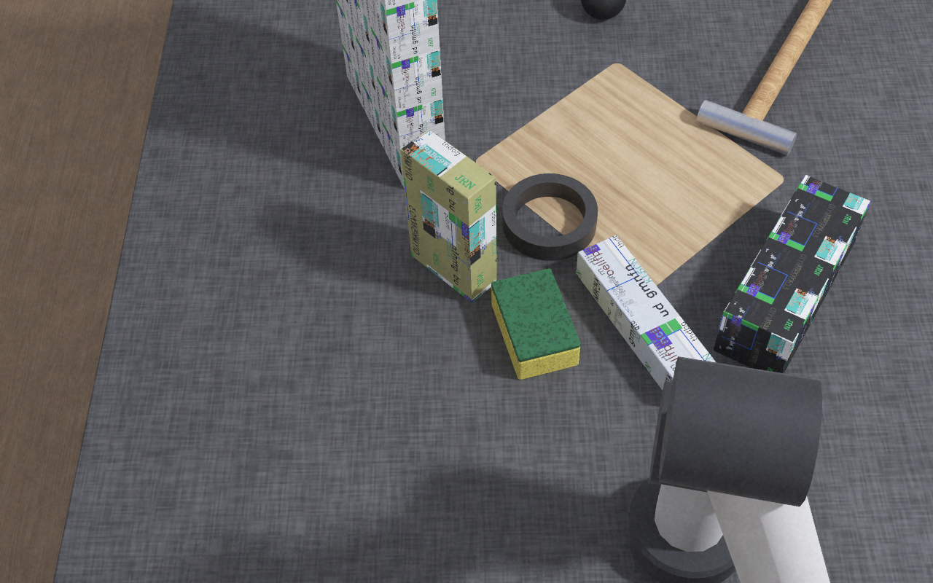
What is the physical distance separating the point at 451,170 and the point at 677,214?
0.995 feet

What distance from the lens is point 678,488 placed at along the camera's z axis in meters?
0.957

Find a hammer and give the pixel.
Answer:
[767,90]

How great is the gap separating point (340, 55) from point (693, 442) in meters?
0.877

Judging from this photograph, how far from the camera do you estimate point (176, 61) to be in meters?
1.457

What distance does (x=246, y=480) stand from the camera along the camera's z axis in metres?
1.121

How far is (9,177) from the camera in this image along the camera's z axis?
7.859 ft

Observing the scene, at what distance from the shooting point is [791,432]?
2.345 ft

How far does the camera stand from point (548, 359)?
1.160 metres

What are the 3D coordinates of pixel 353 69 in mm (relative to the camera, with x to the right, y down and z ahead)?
(-132, -258, 1380)

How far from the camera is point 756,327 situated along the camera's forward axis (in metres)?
1.126

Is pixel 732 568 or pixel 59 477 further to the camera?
pixel 59 477

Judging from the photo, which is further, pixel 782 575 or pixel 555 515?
pixel 555 515

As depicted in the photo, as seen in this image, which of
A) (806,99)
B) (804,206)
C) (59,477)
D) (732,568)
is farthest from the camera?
(59,477)

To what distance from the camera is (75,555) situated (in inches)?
42.54

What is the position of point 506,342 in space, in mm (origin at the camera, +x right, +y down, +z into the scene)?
(41, 52, 1190)

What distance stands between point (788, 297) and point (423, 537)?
41.7 centimetres

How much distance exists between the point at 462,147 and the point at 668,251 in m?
0.270
